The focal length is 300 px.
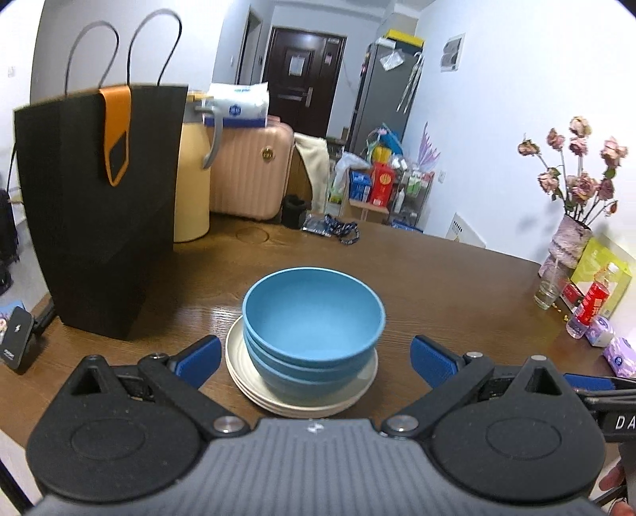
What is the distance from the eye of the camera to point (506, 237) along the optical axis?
121.9cm

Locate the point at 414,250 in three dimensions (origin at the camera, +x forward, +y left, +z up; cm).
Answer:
(78.2, -26.3, 4.1)

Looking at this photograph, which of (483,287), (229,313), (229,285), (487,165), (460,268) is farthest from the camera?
(487,165)

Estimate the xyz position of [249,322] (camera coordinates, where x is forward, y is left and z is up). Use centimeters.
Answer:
(28.6, 6.8, -5.7)

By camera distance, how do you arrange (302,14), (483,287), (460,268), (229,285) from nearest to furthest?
1. (229,285)
2. (483,287)
3. (460,268)
4. (302,14)

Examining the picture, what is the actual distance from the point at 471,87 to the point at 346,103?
3.20 metres

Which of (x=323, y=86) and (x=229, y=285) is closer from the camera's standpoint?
(x=229, y=285)

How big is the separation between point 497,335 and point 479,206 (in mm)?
1200

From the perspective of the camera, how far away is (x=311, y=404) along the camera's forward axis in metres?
0.31

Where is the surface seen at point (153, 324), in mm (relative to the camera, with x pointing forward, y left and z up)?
(398, 251, -91)

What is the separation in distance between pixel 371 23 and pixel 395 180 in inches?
138.30

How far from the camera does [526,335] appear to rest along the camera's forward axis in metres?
0.55

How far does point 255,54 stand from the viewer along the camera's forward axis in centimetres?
345.5

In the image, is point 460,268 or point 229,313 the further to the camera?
point 460,268

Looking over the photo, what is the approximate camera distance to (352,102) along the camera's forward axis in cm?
435.1

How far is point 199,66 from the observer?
2143 mm

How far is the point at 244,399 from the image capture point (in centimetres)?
33.6

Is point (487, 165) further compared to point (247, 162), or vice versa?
point (487, 165)

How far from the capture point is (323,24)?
3.59m

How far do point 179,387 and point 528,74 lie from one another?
5.716 ft

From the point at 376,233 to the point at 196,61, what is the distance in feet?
8.42

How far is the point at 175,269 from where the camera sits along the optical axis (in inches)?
20.43

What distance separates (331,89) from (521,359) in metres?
4.86
